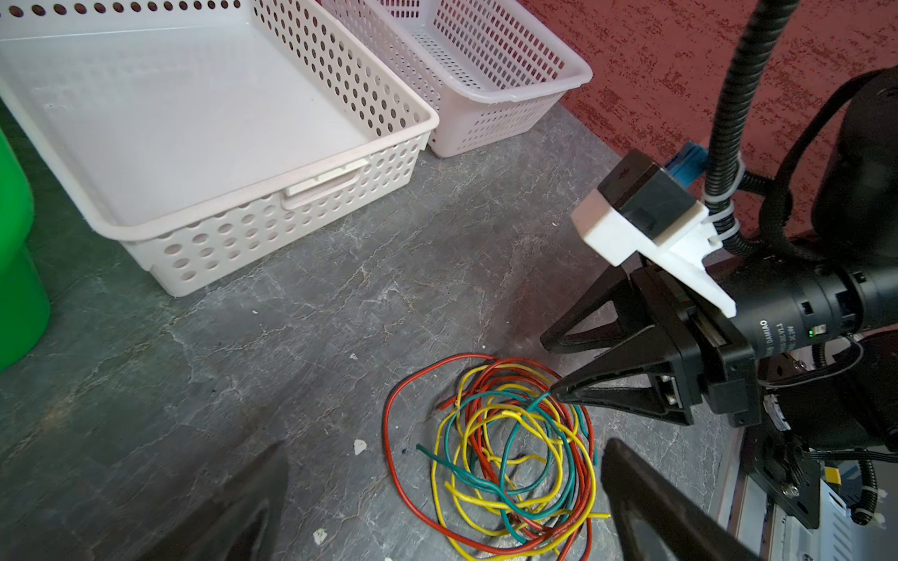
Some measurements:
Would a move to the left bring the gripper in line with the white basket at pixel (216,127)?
yep
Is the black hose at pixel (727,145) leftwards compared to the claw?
nope
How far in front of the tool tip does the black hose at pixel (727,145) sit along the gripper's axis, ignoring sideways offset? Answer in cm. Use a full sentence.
Moving straight along its axis, the tool tip reaches the level of the black hose at pixel (727,145) after 6.8 cm.
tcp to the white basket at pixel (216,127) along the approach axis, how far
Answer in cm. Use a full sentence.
Depth-wise, along the approach, the white basket at pixel (216,127) lies in front of the fingers by 27.8 cm.
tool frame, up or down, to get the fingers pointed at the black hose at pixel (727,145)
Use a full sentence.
In the gripper frame, pointing straight at the black hose at pixel (727,145) requires the gripper to move up.
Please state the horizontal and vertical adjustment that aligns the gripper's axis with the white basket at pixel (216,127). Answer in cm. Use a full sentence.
The in-plane displacement from the gripper axis to the white basket at pixel (216,127) amounts to 22.5 cm left and 7.2 cm up.
